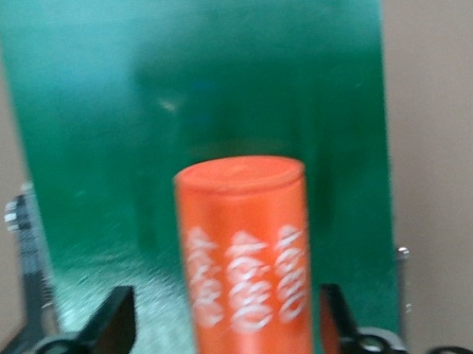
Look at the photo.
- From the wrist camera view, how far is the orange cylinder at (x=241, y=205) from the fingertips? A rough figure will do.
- The fingertips are 2 inches from the orange cylinder at (x=241, y=205).
